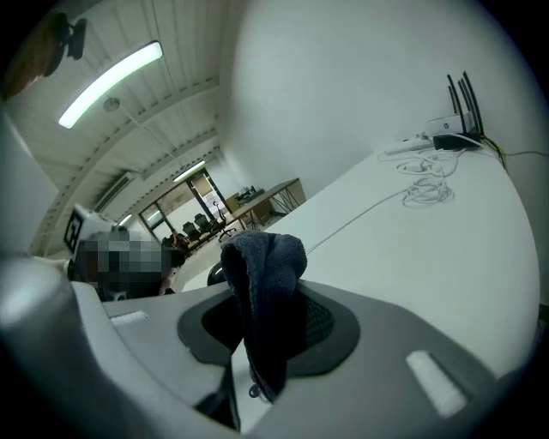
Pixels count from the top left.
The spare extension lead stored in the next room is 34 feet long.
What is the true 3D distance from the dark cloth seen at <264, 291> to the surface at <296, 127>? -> About 1300 mm.
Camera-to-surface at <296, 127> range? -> About 1031 mm.
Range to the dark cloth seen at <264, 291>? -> About 77 mm.
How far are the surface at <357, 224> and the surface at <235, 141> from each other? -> About 2755 mm.
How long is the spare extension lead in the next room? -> 34 feet
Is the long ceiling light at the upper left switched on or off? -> The ceiling light is switched on.
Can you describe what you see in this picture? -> A gripper is holding a dark blue cloth beside a long white table with cables and electronic equipment on it, in an office-like room with desks and chairs in the background.
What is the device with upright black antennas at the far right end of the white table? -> It looks like a wireless router.
